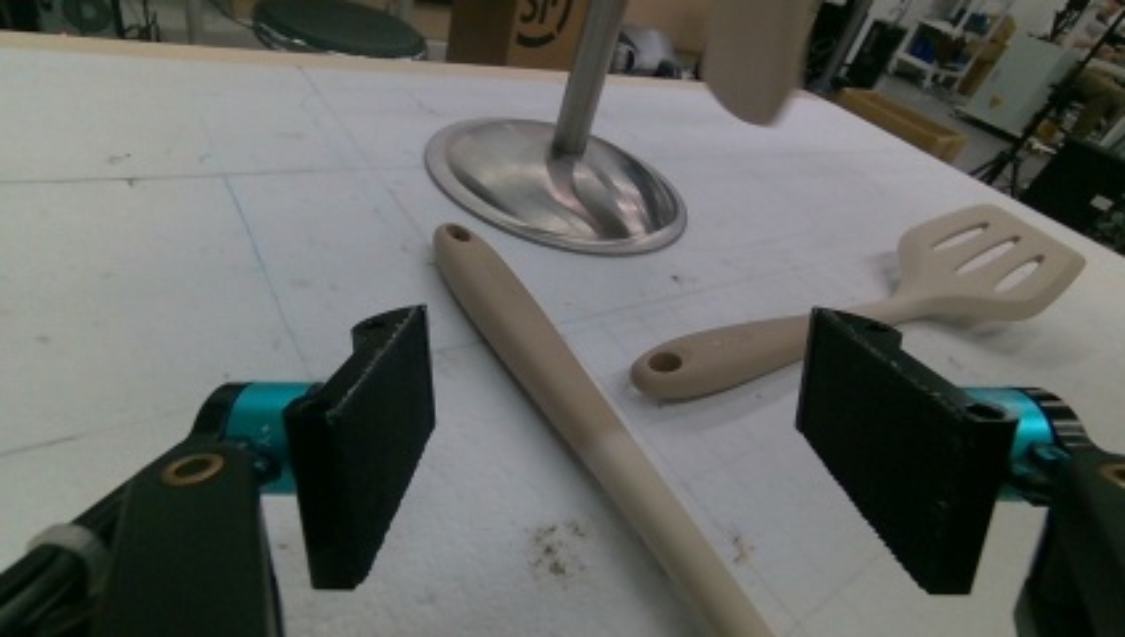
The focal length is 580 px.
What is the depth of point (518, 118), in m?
0.38
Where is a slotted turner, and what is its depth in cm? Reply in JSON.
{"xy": [985, 269], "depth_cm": 31.7}
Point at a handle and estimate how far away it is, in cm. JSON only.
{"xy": [494, 298], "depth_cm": 20.2}
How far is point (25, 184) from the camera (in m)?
0.21
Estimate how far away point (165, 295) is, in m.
0.18
